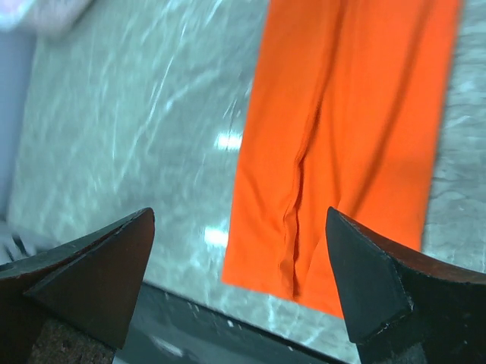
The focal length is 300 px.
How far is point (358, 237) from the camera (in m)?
0.104
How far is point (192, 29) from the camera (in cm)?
43.5
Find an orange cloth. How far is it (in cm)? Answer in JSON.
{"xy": [350, 86], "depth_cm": 30.9}
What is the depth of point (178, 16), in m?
0.449
